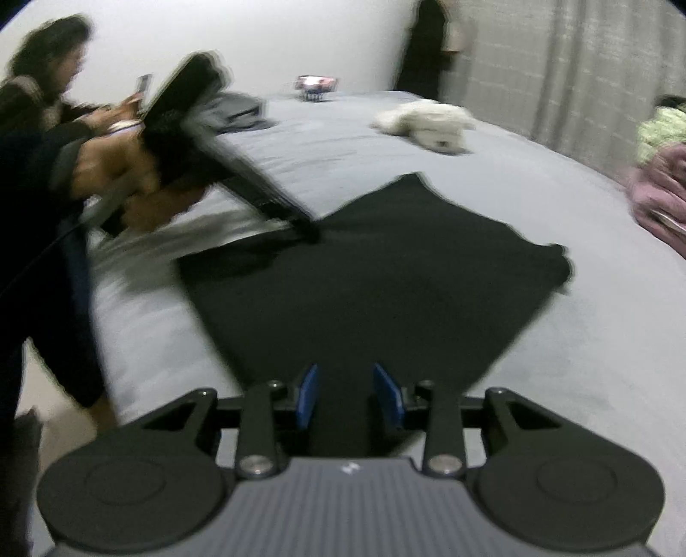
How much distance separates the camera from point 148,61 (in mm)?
1150

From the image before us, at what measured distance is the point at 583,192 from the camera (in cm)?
67.8

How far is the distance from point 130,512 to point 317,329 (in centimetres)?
18.4

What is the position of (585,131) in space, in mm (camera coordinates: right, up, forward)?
(1779, 1233, 1688)

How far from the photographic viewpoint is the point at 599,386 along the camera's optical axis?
0.652 ft

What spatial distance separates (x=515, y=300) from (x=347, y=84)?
248.2 cm

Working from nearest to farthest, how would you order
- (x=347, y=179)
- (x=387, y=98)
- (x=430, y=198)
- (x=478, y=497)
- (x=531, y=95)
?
(x=478, y=497), (x=430, y=198), (x=347, y=179), (x=387, y=98), (x=531, y=95)

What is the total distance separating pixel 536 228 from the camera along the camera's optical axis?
41.9 centimetres

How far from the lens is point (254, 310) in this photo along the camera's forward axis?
22.4 centimetres

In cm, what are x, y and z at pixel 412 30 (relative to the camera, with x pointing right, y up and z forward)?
(54.4, 231.3, 204.5)

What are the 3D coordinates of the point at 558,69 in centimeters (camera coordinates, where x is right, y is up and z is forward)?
(155.9, 169.1, 154.9)

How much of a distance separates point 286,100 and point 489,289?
1.183m

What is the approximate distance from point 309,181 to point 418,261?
23.0 centimetres

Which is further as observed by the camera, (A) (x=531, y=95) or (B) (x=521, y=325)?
(A) (x=531, y=95)

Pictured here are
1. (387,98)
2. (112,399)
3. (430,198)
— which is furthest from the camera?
(387,98)

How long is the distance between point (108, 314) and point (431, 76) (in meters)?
3.029

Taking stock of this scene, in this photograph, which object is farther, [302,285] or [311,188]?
[311,188]

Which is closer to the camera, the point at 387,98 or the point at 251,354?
the point at 251,354

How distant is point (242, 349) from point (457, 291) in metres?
0.176

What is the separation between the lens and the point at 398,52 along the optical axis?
2196mm

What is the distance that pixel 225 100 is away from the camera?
2.131ft

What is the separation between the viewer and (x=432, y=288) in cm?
25.9

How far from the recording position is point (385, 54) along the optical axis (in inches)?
84.06
